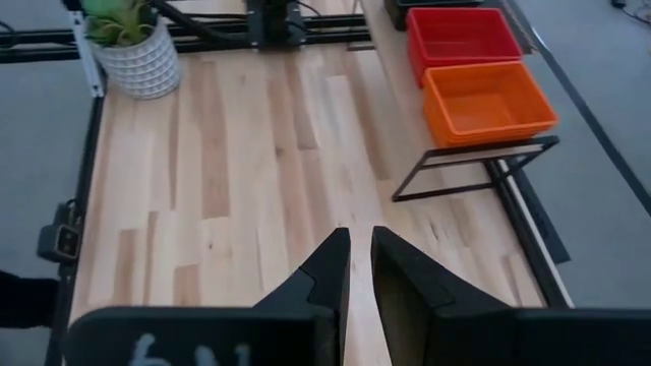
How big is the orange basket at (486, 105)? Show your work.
True span ≈ 15.9 cm
Opposite edges: (424, 109), (545, 98)
Span in pixels = √((545 − 424)² + (109 − 98)²) = 121 px
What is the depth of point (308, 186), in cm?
59.7
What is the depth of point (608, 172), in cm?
173.0
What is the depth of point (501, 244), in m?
0.57
